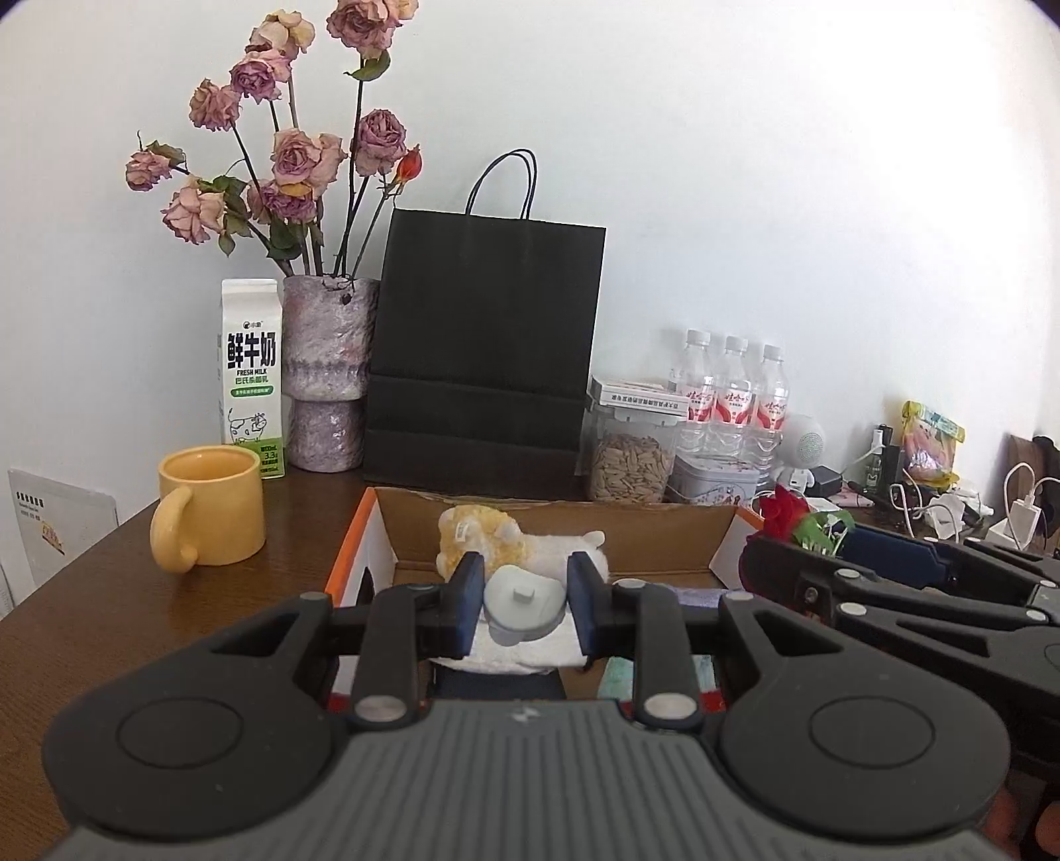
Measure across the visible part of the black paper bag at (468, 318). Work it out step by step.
Real size: about 24.5 cm
Opposite edges: (379, 307), (592, 334)
Apparent size = sqrt((592 - 379)^2 + (334 - 307)^2) = 215 px
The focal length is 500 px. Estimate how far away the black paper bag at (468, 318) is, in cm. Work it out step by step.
Distance from the camera = focal length * real size / apparent size = 500 * 24.5 / 215 = 57.0 cm
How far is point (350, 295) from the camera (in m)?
0.518
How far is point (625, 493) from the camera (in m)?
0.592
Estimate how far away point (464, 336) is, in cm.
54.8
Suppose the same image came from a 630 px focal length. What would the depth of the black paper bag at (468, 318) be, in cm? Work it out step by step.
Distance from the camera = focal length * real size / apparent size = 630 * 24.5 / 215 = 71.8 cm
